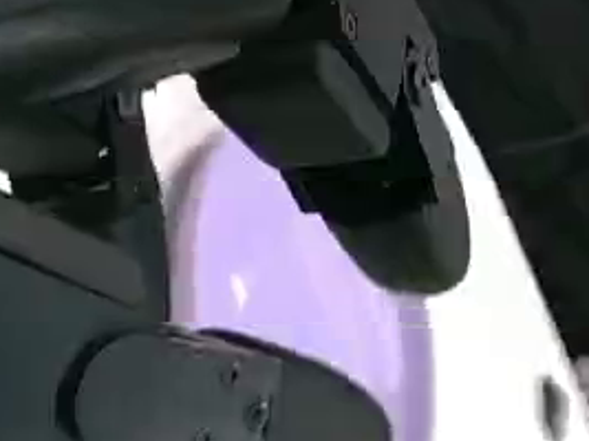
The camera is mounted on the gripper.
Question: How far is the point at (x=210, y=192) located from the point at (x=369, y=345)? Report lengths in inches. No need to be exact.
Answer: 5

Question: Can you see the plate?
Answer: yes

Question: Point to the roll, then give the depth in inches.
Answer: roll not found

